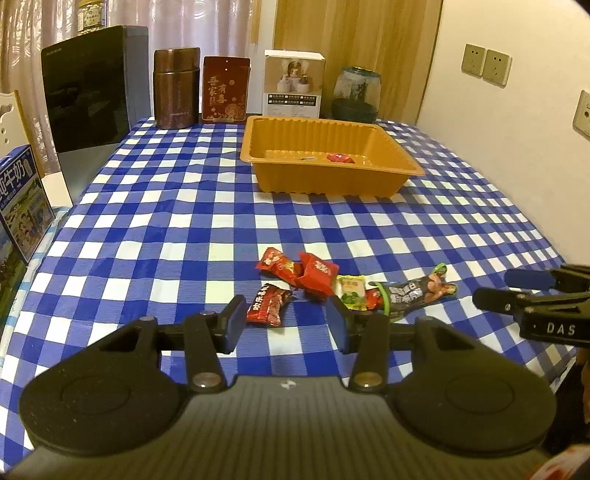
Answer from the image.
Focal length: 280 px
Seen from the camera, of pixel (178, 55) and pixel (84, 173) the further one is pixel (84, 173).
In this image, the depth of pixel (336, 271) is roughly 291 millimeters.
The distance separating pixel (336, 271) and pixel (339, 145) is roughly 335 millimeters.
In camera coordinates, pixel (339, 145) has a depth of 538 millimeters.
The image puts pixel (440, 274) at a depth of 271 millimeters.
